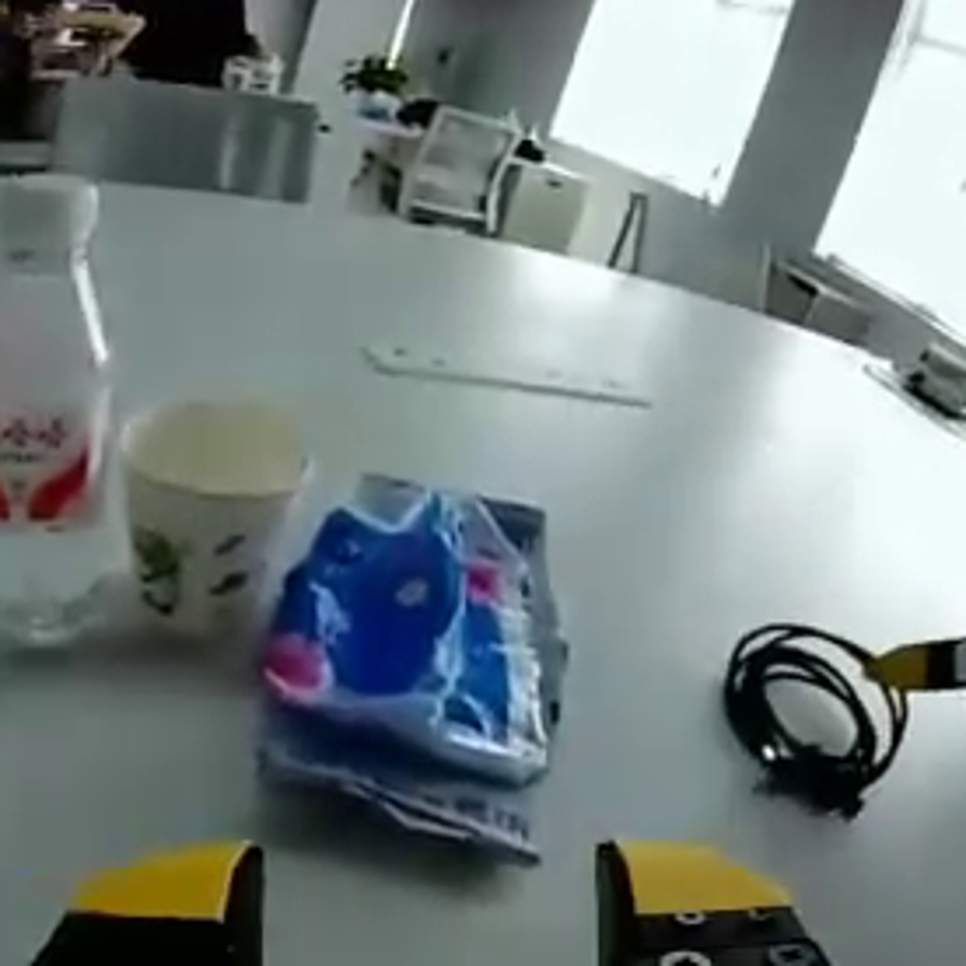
For a person standing where the camera is and facing the same way, which hand, right or left, is nearer to the paper cup? Answer in JSON. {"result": "left"}
Counting the blue snack packet located at (x=411, y=631) and the paper cup, how many lie further left in the image than the paper cup: one or none? Answer in JSON. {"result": "none"}
